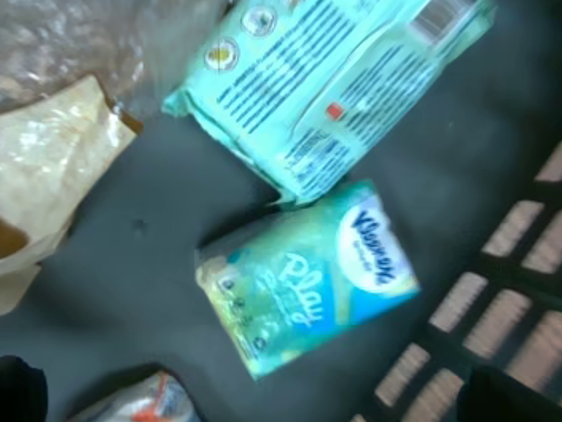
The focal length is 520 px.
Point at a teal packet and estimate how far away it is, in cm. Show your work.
Location: (306, 274)
Opposite edges: (221, 319), (390, 230)
Apparent size = sqrt((390 - 221)^2 + (319 - 230)^2) = 191 px
Actual size ≈ 7.0 cm
Distance from the camera = focal length * actual size / apparent size = 520 * 7.0 / 191 = 19.1 cm
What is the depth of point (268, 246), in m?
0.188
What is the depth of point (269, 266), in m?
0.187
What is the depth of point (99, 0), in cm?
14.3
